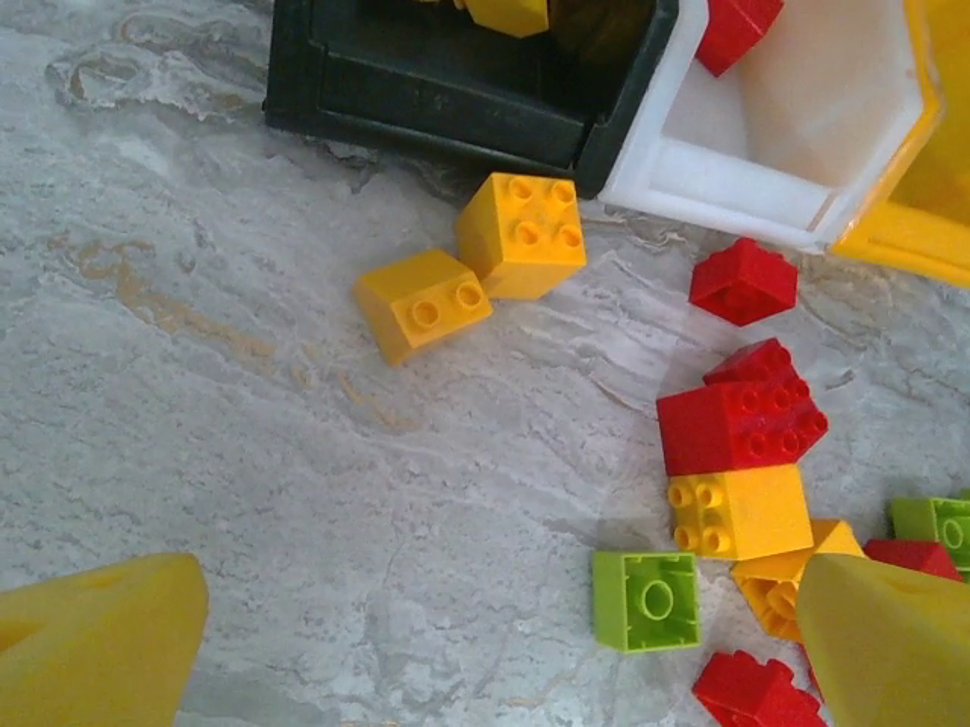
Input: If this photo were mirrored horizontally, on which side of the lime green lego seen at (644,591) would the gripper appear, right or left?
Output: right
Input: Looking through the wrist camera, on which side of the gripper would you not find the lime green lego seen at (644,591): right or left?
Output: left
